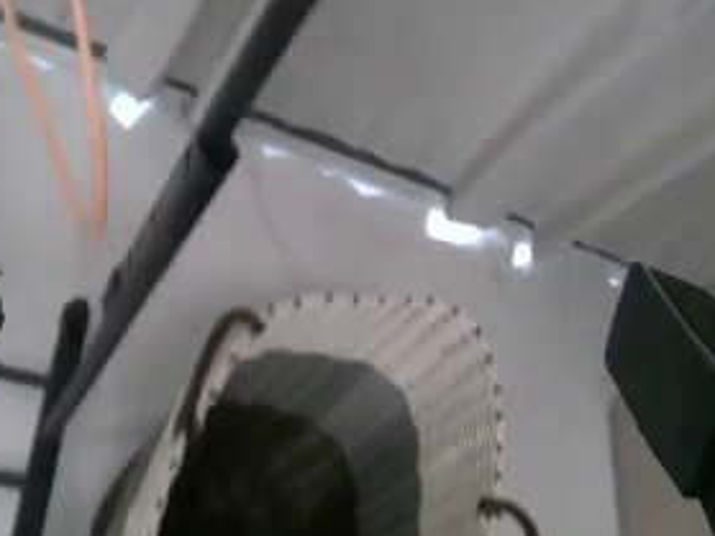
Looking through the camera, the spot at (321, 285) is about 1358 mm away.
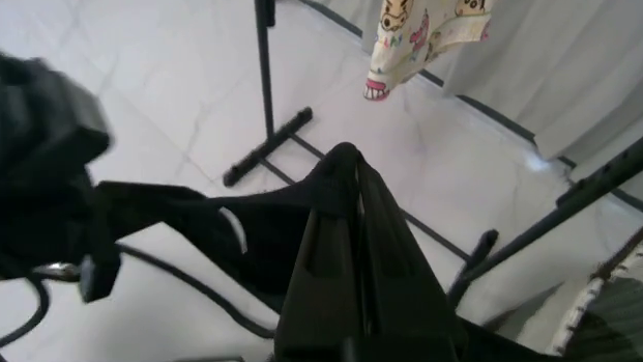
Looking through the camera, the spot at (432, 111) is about 1238 mm away.
